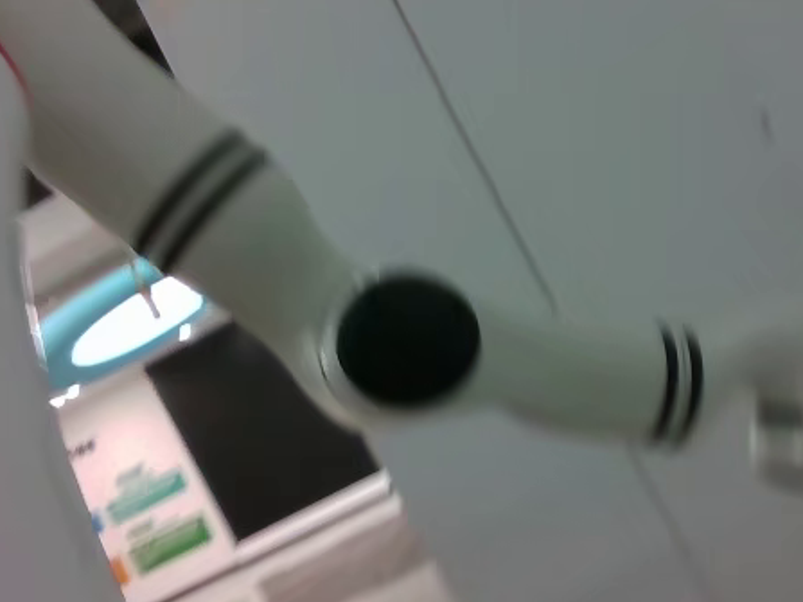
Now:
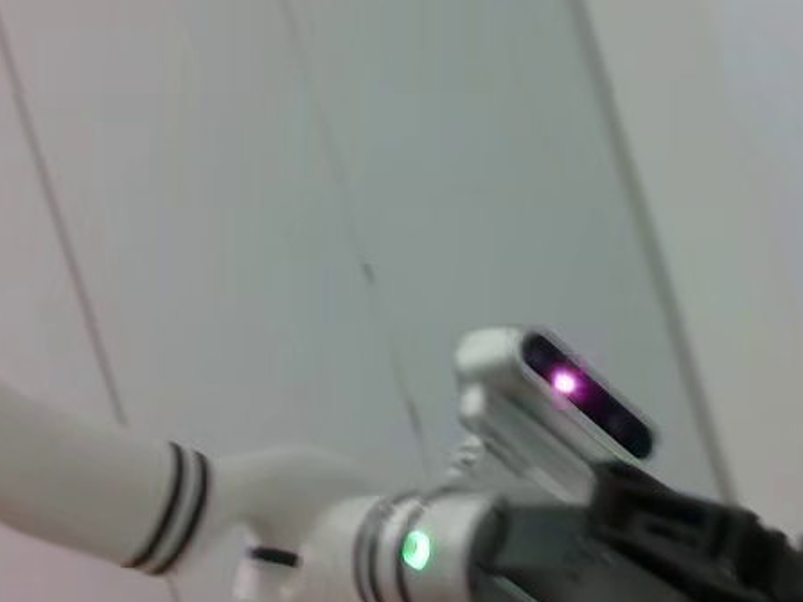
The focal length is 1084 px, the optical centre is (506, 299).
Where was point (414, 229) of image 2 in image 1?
out of view
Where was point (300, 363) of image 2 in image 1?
[723, 216]
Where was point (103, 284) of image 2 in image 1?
[527, 175]
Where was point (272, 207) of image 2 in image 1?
[667, 65]
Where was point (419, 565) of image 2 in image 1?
out of view
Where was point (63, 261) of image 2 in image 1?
[489, 160]
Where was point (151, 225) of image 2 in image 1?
[558, 109]
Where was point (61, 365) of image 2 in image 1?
[507, 255]
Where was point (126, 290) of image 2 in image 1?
[548, 175]
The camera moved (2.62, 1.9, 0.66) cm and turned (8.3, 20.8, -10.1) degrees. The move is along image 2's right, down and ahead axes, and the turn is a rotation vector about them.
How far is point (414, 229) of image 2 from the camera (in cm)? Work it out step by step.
In image 1: out of view, so can't triangulate
Estimated depth ≈ 143.4 cm
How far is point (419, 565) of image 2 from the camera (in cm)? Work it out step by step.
In image 1: out of view, so can't triangulate
Estimated depth ≈ 38.3 cm
